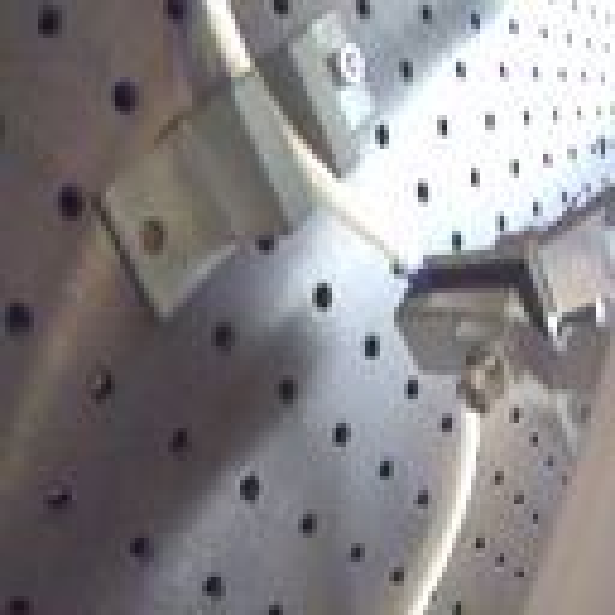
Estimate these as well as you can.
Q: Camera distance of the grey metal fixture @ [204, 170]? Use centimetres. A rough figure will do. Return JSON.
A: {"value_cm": 13}
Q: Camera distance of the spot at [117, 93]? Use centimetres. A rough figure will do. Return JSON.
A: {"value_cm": 12}
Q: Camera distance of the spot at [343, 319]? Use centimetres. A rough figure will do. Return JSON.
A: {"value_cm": 16}
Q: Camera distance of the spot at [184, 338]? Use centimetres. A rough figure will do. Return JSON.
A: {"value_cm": 13}
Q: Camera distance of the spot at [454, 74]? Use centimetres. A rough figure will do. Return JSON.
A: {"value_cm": 19}
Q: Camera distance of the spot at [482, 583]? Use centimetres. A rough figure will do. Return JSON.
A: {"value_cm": 22}
